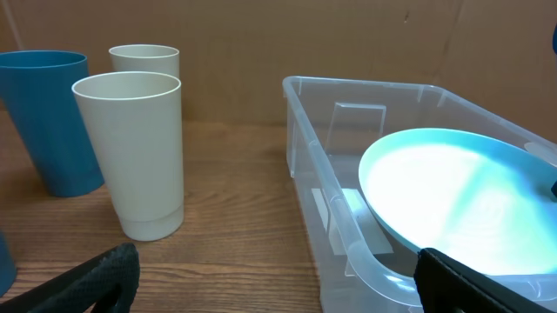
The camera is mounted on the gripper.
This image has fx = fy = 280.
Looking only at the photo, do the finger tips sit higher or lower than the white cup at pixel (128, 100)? lower
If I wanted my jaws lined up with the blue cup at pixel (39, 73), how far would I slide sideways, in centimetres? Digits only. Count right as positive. -23.9
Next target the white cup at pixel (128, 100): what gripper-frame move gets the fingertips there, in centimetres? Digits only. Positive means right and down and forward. [-11.9, -1.5, +14.9]
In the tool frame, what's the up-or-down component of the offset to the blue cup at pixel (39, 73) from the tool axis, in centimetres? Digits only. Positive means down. -2.5
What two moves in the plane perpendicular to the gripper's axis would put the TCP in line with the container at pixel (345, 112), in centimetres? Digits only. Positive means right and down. [+10.9, +6.8]
